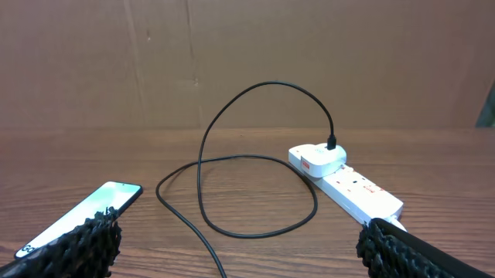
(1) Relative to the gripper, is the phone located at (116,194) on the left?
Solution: yes
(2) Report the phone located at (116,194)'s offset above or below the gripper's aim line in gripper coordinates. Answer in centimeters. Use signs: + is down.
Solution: 17.7
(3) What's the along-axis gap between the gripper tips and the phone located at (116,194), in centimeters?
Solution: 25.4
